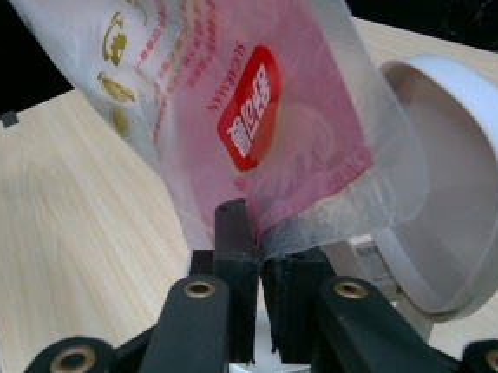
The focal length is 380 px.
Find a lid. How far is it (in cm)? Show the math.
Location: (453, 252)
Edge pixels: (454, 315), (469, 70)
Size in the image = sqrt((469 - 454)^2 + (315 - 70)^2) = 245 px
True size ≈ 7.1 cm
Distance from the camera = focal length * true size / size in the image = 380 * 7.1 / 245 = 11.0 cm
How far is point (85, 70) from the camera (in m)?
0.167
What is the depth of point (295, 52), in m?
0.079
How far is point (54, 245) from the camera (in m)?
0.344
